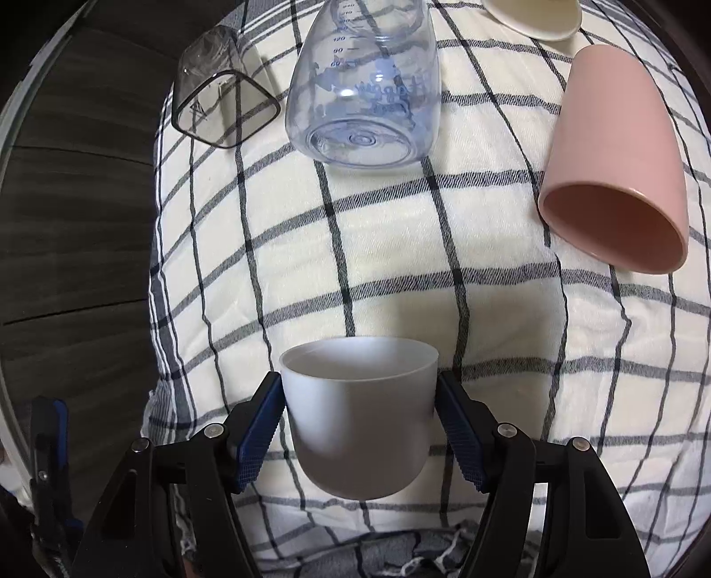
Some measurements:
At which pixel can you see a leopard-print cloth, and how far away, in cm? Not in the image.
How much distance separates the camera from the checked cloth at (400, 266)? 14.3 centimetres.
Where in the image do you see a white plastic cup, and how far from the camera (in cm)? (360, 413), 8.4 centimetres
